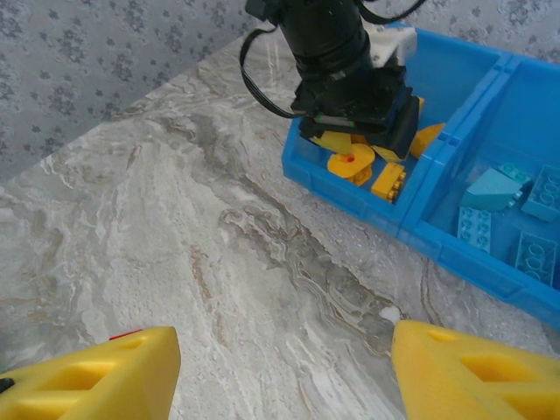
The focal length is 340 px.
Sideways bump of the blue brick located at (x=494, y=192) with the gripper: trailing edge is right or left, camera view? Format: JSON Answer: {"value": "left"}
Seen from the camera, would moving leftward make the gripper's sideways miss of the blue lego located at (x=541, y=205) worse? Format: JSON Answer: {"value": "yes"}
